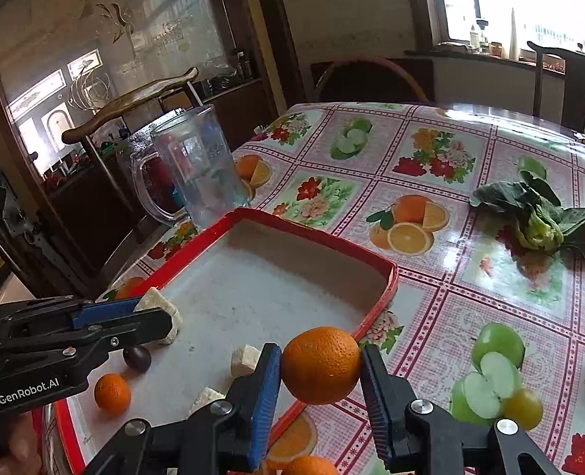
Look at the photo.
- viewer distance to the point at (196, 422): 6.6 centimeters
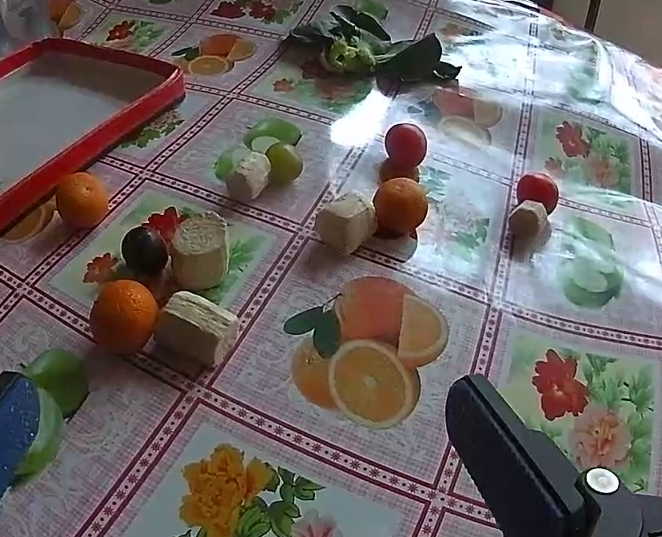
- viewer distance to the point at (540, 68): 45.1 centimeters
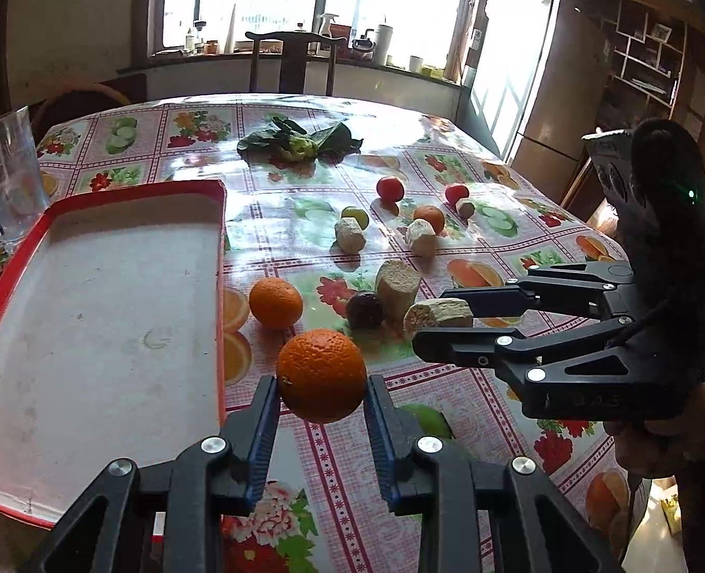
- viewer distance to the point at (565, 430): 18.9 centimeters
